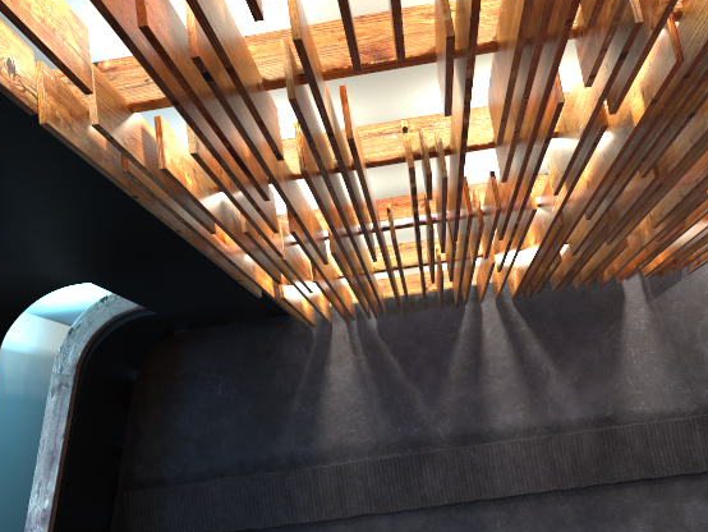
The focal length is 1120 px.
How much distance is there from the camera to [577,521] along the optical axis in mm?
9670

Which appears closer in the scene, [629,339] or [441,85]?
[441,85]

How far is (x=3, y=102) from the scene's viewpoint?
11.4 ft

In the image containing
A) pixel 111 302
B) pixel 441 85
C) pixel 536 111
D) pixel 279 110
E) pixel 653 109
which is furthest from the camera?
pixel 111 302

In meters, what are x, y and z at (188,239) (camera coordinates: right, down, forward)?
(-0.81, -0.13, 5.42)

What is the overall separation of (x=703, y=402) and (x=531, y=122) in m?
6.09

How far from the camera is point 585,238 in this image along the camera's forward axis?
7.12 metres

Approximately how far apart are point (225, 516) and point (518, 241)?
422 cm

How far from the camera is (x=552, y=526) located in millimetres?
9672

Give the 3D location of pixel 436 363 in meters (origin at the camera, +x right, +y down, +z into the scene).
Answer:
(0.71, 0.84, 9.93)

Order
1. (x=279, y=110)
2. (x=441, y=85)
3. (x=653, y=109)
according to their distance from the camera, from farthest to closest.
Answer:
(x=279, y=110) → (x=653, y=109) → (x=441, y=85)

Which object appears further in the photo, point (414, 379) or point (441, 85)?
point (414, 379)

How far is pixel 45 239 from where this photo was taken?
18.1 ft

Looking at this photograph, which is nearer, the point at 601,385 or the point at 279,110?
the point at 279,110

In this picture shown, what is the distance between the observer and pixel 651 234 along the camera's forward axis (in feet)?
24.6

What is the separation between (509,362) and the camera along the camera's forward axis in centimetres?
989

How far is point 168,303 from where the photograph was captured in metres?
8.17

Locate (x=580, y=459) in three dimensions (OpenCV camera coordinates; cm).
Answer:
(188, 160, 971)

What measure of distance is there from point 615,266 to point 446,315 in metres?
1.65

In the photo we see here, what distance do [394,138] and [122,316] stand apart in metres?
4.10

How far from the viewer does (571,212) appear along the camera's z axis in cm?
649

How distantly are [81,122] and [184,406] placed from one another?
6547 mm

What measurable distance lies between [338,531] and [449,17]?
287 inches
